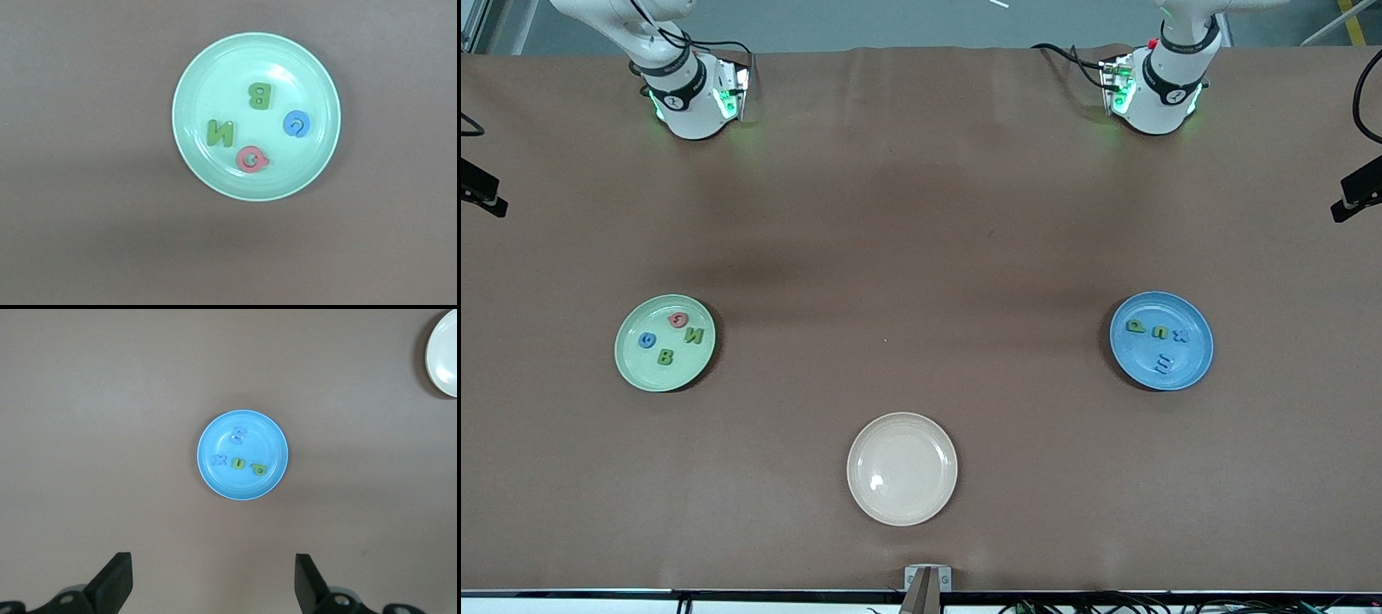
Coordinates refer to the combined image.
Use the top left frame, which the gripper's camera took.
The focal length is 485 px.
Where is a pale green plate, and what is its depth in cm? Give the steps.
Location: (193, 84)
Edges: (172, 117), (341, 117)
Span in the image = 341 - 172 = 169 px
Actual span ~ 19.8 cm
Distance = focal length * actual span / span in the image = 485 * 19.8 / 169 = 56.8 cm
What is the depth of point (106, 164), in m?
0.603
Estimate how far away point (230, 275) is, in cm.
62.5
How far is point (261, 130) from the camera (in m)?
0.591
